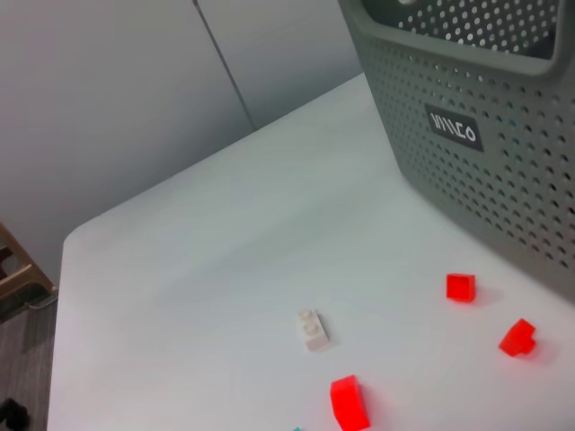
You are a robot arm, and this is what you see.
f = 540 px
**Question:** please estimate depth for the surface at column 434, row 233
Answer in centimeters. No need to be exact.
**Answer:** Approximately 42 centimeters.

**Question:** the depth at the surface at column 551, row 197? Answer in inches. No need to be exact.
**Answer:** Roughly 11 inches.

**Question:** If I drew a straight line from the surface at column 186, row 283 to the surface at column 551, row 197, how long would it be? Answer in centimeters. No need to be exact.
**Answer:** About 33 centimeters.

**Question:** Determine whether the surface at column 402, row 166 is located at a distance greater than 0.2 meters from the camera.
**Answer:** Yes.

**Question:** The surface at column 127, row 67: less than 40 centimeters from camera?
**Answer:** No.

